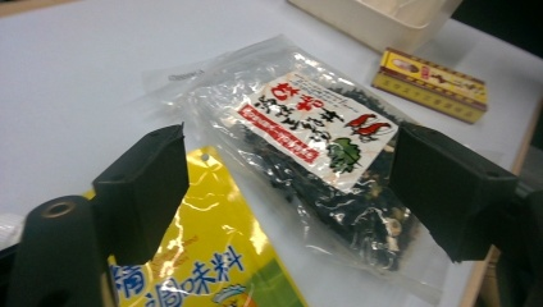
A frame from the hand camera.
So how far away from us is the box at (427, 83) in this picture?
Around 30.7 cm.

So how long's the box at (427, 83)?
I'd guess 12.0 cm.

